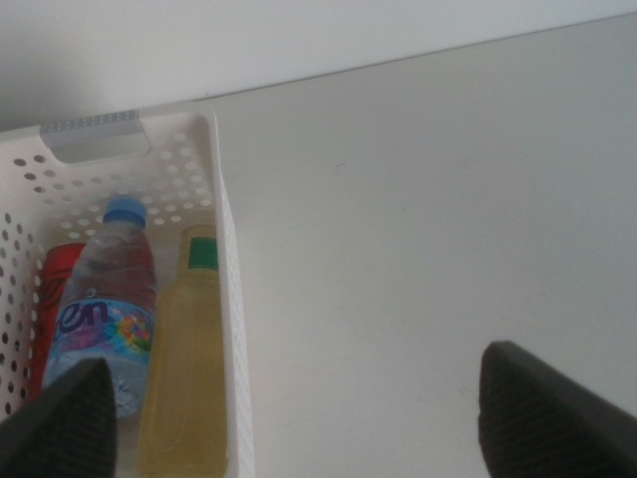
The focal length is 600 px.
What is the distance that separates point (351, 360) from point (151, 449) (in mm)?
163

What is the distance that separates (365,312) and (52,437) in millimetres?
396

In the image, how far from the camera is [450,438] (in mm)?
421

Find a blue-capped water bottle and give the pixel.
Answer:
[113, 312]

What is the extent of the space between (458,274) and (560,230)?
90mm

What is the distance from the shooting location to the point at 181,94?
0.590 metres

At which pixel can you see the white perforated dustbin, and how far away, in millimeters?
(232, 306), 358 millimeters

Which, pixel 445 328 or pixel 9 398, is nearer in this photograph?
pixel 9 398

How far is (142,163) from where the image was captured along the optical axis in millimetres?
438

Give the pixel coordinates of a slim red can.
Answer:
(56,284)

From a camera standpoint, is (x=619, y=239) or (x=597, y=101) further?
(x=597, y=101)

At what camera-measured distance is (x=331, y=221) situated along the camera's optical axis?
20.43 inches

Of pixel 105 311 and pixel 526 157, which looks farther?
pixel 526 157

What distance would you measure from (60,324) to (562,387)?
0.343m

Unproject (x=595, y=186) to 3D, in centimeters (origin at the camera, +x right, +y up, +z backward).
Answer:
(22.7, 4.3, -50.8)

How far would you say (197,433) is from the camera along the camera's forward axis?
14.18 inches

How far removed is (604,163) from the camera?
51.8cm

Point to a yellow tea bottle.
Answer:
[189,372]

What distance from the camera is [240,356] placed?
1.240 ft

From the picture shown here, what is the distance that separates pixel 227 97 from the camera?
60.3cm

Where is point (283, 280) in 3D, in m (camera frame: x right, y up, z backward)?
(-0.029, -0.035, -0.495)
